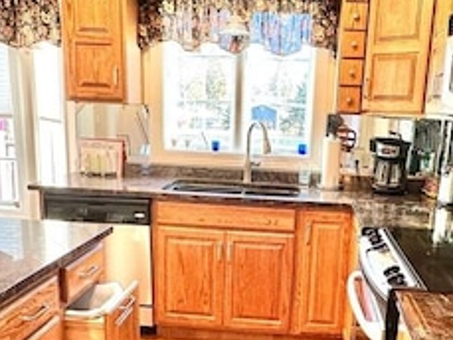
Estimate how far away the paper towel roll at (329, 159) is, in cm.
316.1
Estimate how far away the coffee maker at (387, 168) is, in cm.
307.8
